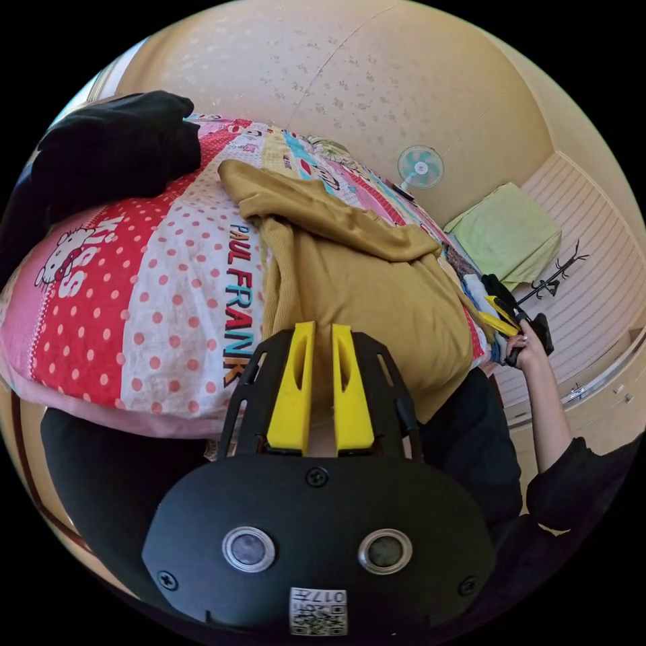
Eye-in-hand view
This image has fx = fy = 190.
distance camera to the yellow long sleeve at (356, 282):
25 centimetres
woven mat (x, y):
not found
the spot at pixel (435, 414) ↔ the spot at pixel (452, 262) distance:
73 centimetres
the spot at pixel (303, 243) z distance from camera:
23 centimetres
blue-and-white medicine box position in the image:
not in the image
